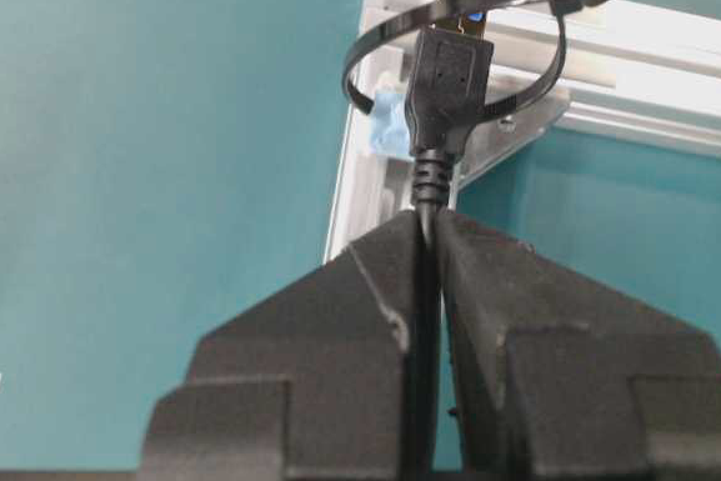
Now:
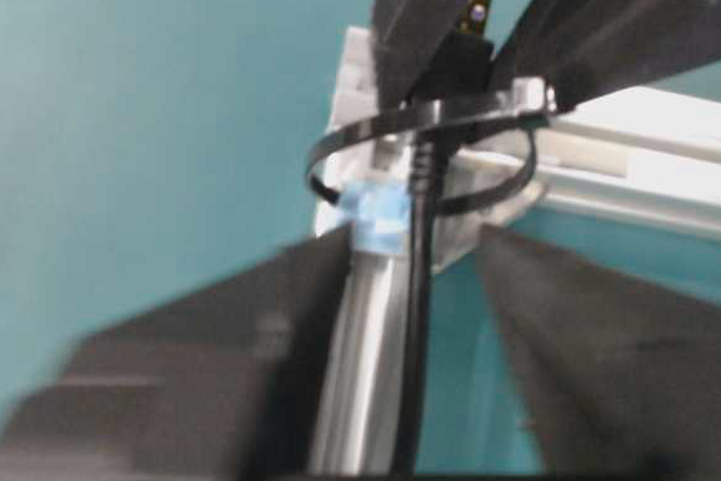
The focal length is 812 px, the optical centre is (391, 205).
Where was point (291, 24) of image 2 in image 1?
out of view
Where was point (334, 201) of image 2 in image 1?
[366, 109]
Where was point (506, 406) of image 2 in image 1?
hidden
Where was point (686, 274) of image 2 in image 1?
[686, 187]
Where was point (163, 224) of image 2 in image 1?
[203, 137]
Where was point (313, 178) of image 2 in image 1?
[348, 81]
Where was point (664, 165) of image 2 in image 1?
[666, 79]
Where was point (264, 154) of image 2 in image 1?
[295, 74]
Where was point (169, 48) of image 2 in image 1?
out of view
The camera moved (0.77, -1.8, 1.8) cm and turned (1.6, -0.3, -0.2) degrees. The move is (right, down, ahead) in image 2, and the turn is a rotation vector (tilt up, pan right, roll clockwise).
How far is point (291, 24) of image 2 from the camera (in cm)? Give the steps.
Same point in image 1: out of view, so can't triangulate
Depth ≈ 23.2 cm
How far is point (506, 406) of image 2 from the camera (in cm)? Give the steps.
Same point in image 1: hidden, so can't triangulate
Depth ≈ 21.5 cm
